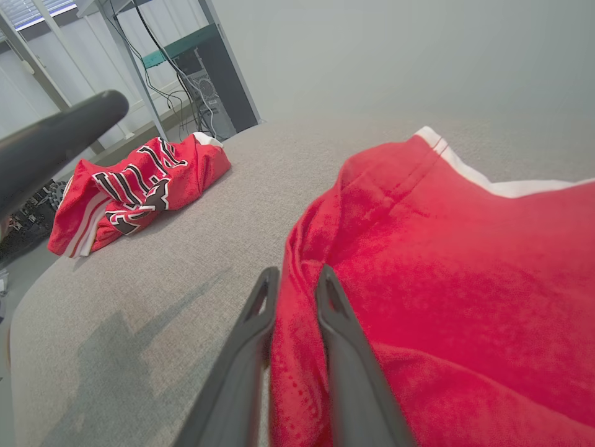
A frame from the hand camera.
**Which one is closer up, the spot at pixel [79, 300] or the spot at pixel [178, 131]?**
The spot at pixel [79, 300].

**Which one is closer up, the spot at pixel [39, 372] or the spot at pixel [77, 397]?**
The spot at pixel [77, 397].

**Which one is closer up, the spot at pixel [277, 246] or the spot at pixel [259, 148]?**
The spot at pixel [277, 246].

